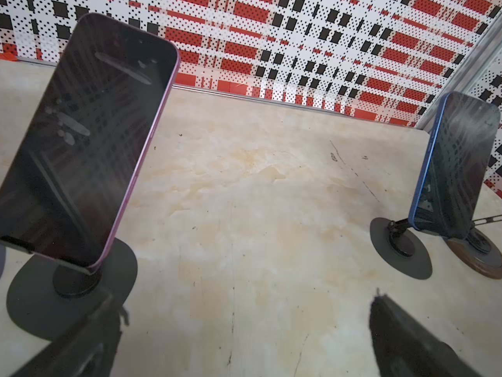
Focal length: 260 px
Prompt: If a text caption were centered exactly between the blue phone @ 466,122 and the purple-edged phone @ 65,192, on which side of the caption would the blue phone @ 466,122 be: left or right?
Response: Right

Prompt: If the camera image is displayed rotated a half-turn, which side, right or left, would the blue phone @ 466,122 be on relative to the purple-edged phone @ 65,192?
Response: Left

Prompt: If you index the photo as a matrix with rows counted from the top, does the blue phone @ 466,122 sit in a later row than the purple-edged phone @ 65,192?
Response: No

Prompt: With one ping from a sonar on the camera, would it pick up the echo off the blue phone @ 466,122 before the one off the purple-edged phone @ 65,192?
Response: No

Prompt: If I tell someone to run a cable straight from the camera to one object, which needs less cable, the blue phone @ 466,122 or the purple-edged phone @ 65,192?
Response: The purple-edged phone

